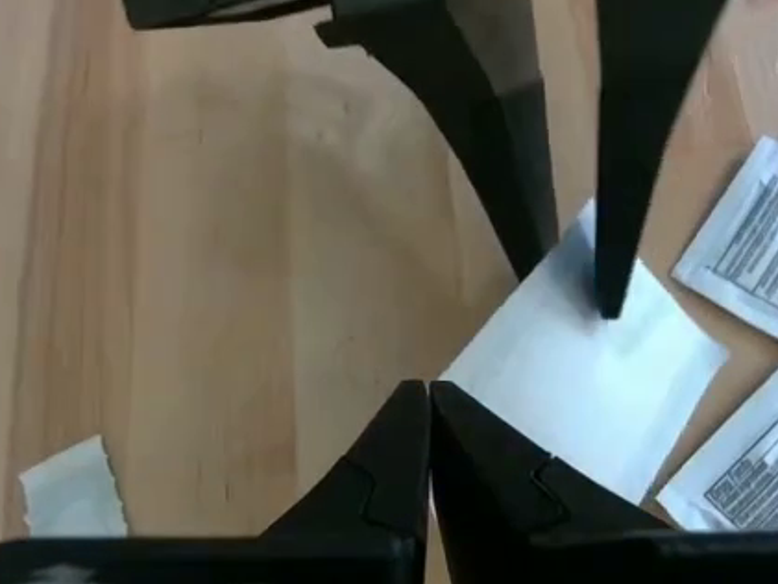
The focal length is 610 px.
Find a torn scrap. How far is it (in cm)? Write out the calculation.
Position in the image: (74, 490)
Opposite edges: (24, 509), (117, 484)
Size in the image = √((117 - 24)² + (509 - 484)²) = 96 px
Real size ≈ 2.3 cm
Distance = focal length × real size / size in the image = 610 × 2.3 / 96 = 14.6 cm
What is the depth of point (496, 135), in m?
0.123
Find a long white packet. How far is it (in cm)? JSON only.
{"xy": [608, 377], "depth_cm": 14.3}
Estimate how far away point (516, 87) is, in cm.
12.5
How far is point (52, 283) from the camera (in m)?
0.166
